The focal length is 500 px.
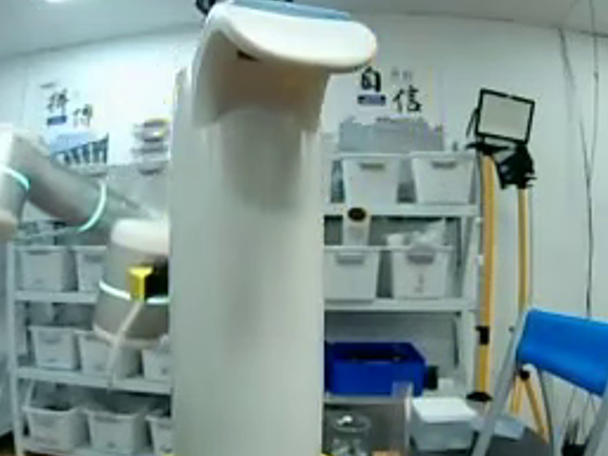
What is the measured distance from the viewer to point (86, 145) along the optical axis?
9.506 ft

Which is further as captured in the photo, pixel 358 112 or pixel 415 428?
pixel 358 112

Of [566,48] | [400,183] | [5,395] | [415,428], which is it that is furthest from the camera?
[566,48]

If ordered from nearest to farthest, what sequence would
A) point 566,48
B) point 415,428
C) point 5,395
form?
point 415,428 < point 5,395 < point 566,48

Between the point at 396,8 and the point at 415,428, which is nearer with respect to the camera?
the point at 415,428

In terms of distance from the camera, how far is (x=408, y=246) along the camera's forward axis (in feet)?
6.959

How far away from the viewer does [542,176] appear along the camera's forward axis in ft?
8.748

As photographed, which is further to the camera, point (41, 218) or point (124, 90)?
point (124, 90)

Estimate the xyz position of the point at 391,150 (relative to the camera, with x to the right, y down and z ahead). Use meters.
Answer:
(0.489, -0.437, 2.737)

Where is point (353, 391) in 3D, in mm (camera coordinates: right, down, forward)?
(223, 696, 2066)

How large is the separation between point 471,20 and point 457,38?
0.598 feet

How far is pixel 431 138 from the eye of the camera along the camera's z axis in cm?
272.8

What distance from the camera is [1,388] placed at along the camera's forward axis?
97.75 inches

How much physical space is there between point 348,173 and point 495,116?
715 millimetres

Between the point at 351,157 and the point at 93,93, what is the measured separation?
1790 mm

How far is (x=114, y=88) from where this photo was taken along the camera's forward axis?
2.942 m

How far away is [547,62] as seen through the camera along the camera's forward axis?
2735 mm

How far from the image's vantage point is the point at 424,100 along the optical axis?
9.079 feet

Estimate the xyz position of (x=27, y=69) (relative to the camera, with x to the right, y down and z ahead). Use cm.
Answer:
(-191.4, -117.8, 302.8)

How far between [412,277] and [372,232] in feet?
1.078

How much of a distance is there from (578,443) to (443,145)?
193.8 centimetres

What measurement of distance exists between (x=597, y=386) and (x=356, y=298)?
5.730 ft

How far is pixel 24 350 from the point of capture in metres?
2.600
